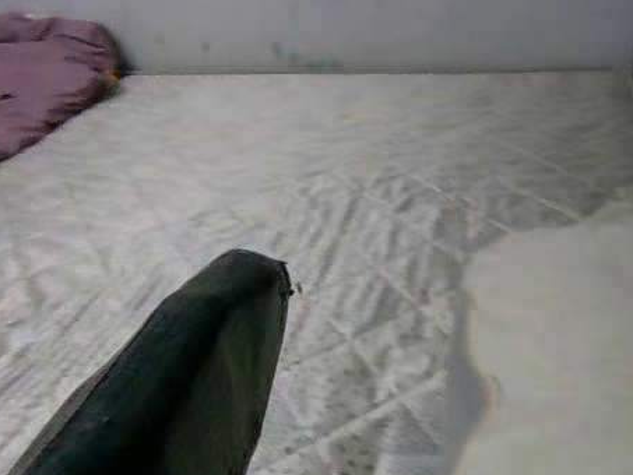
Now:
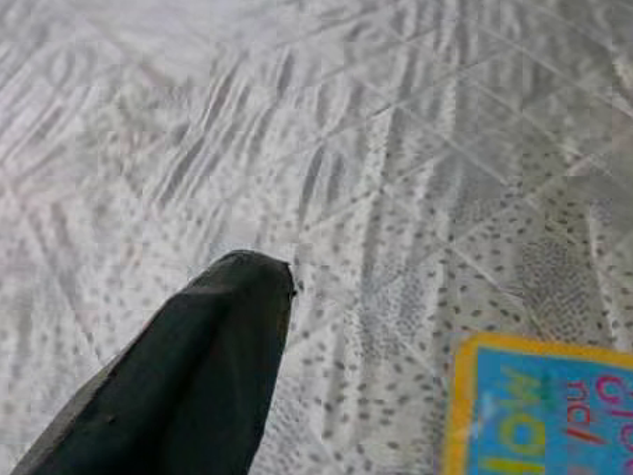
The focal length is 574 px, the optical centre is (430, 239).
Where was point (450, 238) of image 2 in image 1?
out of view
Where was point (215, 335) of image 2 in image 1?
on the gripper
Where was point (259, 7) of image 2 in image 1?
[161, 224]
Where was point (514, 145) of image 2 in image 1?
[327, 380]
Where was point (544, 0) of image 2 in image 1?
[423, 219]
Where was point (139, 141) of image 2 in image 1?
out of view
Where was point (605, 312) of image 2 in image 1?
out of view
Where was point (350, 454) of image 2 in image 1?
out of view
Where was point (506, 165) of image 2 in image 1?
[310, 402]
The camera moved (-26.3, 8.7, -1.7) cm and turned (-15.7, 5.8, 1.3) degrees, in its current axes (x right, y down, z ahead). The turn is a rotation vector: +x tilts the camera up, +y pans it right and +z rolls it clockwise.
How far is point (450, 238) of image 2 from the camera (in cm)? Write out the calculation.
In image 1: out of view, so can't triangulate
Depth ≈ 55.8 cm
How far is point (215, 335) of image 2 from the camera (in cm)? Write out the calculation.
In image 1: it moves with the camera, so can't triangulate
Depth ≈ 7.0 cm
